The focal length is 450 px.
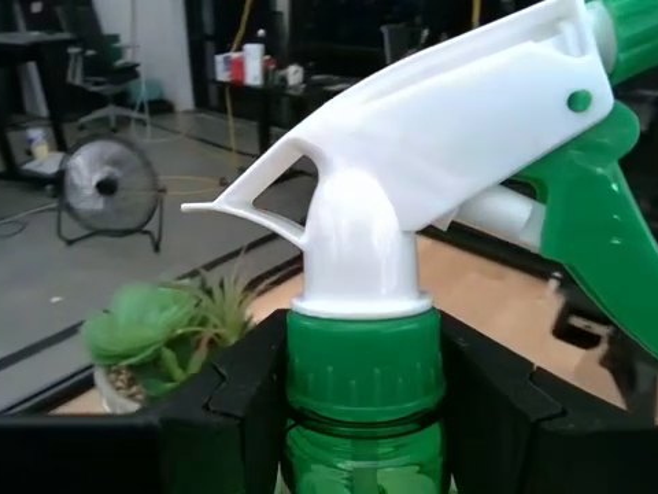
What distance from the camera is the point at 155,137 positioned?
4013 mm

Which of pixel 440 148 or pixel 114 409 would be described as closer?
pixel 440 148

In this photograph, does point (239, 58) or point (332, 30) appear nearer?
point (239, 58)

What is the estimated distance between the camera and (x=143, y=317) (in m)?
0.332

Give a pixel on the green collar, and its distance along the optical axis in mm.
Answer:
(361, 391), 77 mm

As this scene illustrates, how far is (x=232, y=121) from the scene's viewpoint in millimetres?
4418

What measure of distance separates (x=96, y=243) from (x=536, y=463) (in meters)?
2.632

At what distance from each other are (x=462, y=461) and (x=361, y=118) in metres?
0.065

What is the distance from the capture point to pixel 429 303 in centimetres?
8.3

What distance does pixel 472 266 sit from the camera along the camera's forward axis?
29.64 inches

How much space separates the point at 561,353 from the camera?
0.572 metres

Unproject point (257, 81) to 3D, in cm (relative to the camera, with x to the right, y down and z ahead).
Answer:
(-39.7, -90.8, 243.5)

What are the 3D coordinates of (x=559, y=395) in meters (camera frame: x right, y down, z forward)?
(0.034, 0.022, 0.065)

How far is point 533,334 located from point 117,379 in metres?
0.518

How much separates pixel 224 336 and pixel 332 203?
27.0 cm

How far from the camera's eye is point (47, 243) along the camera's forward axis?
7.615 feet

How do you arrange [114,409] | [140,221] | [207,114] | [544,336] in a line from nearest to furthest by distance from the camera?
[114,409]
[544,336]
[140,221]
[207,114]

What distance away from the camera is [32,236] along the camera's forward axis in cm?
236.9
